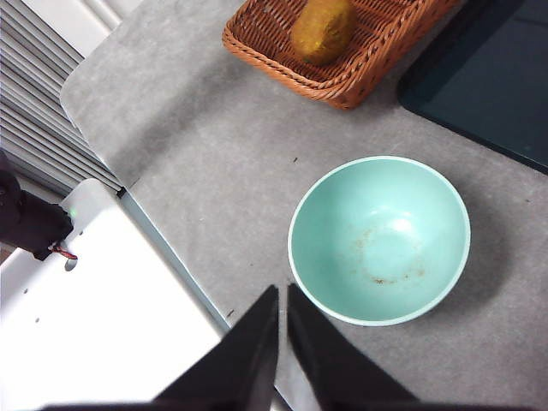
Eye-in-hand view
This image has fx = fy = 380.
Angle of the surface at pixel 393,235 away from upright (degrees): 86
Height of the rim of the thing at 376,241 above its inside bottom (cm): 5.3
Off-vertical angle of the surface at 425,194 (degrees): 21
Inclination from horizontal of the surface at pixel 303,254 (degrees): 74
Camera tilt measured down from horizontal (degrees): 54
